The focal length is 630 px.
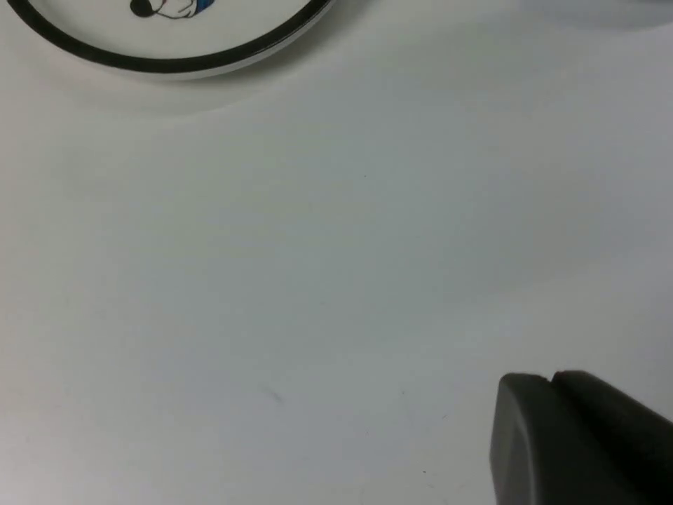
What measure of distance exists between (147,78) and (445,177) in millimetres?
154

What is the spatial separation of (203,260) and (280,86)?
0.096m

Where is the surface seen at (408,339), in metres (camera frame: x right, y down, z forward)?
(0.031, 0.038, 0.277)

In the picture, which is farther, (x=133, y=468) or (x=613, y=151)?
(x=613, y=151)

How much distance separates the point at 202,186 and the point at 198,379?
0.296ft

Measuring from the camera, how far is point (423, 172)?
0.992 ft

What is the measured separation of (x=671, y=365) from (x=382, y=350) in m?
0.123

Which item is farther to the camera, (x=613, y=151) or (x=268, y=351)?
(x=613, y=151)

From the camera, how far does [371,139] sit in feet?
1.006

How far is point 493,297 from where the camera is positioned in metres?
0.285

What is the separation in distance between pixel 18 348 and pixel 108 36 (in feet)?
0.515

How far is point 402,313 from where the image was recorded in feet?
0.920

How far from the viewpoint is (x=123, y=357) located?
0.878 feet

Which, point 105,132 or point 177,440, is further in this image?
point 105,132

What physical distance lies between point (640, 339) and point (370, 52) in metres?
0.183

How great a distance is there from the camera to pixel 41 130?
0.983 feet

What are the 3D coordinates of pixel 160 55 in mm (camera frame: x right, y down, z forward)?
(-86, -97, 308)

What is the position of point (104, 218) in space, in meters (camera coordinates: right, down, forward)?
(-0.107, -0.016, 0.287)

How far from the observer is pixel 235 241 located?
287mm

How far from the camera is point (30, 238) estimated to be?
0.926 feet

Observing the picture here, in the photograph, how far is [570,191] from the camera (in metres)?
0.303

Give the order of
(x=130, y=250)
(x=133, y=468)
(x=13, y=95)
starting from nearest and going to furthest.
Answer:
(x=133, y=468), (x=130, y=250), (x=13, y=95)

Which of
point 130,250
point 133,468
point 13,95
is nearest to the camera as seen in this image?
point 133,468
